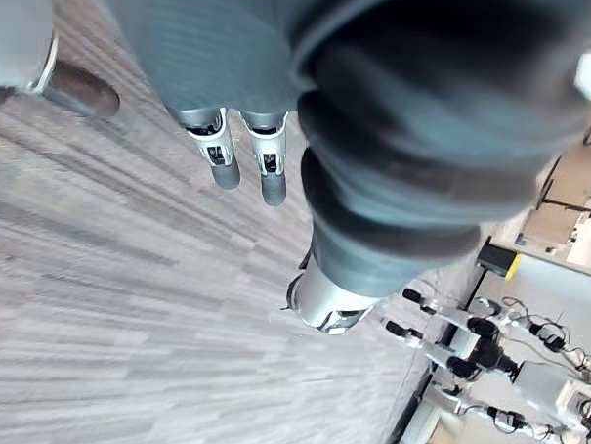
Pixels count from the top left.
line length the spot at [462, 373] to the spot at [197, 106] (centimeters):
156.1
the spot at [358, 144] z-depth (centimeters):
6.5
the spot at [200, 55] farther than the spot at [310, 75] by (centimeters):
5.0
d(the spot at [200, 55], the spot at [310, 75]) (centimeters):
7.0
